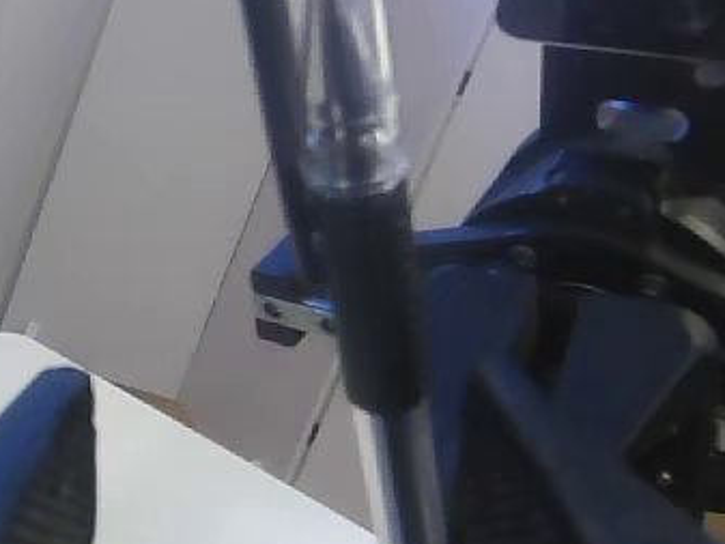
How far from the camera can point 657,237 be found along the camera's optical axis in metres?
0.223

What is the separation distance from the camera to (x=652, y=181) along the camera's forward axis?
0.233 meters

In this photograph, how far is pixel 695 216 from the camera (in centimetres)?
23.1

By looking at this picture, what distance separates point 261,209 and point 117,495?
137.8 cm

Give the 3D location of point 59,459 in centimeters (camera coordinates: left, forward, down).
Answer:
(2.9, 10.0, 1.8)

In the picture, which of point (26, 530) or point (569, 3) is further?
point (569, 3)

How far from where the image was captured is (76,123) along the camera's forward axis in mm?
2141

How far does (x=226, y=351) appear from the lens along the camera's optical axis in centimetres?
223.6

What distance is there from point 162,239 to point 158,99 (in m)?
0.297

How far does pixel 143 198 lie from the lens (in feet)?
7.127

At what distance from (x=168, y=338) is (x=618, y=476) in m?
2.220

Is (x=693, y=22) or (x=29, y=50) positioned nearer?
(x=693, y=22)

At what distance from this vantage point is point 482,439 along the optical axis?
11.4 cm

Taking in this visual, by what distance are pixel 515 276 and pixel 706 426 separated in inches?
1.82

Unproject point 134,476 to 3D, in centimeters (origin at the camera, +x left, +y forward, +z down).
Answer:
(18.2, 85.0, 16.2)

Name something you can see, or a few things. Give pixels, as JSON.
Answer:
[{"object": "held pen", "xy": [325, 69]}]

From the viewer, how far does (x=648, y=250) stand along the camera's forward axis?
21.9cm

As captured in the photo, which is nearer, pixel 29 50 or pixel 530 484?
pixel 530 484
